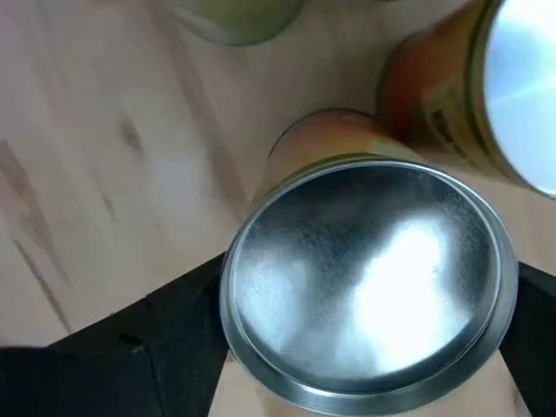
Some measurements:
The side-to-side move that centers the gripper on the large can at (542, 93) is 45 millimeters to the right.
The up/down move of the end effector in its own frame that lines it up with the large can at (542, 93) is 49 millimeters up.
Along where the gripper points, the separation between its tips and the large can at (542, 93) is 8 millimeters.
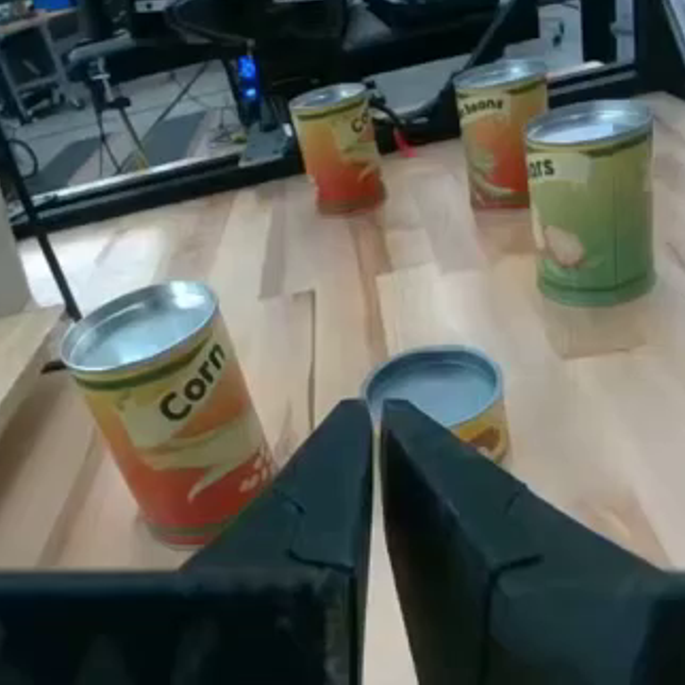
The side-to-side move that centers the gripper on the can at (147, 354) is 75 millimeters to the left.
Along where the gripper points, the separation between its tips and the can at (147, 354) is 150 millimeters.
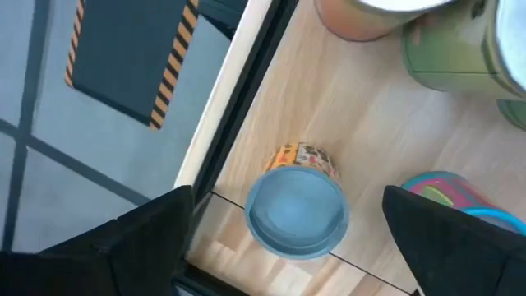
The side-to-side move that centers the gripper on the green can at (464, 41) is 72 millimeters to the right.
Along where the gripper points, the separation between its tips and the green can at (464, 41) is 21 millimeters.
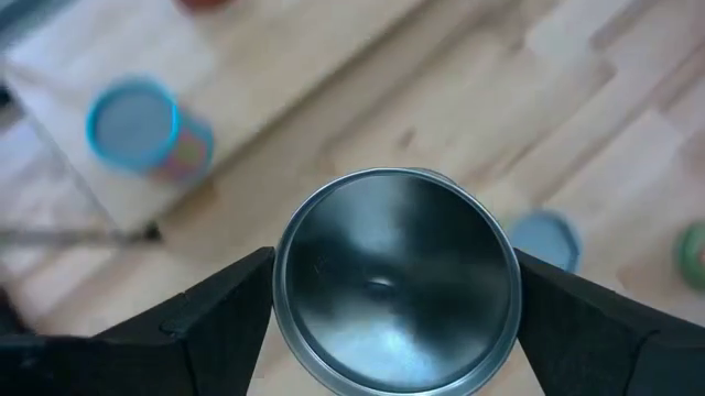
The side-to-side move that centers the gripper on the blue-rimmed can is 144 millimeters to the left.
Along where the gripper points, the separation between its tips and the blue-rimmed can is 133 millimeters.
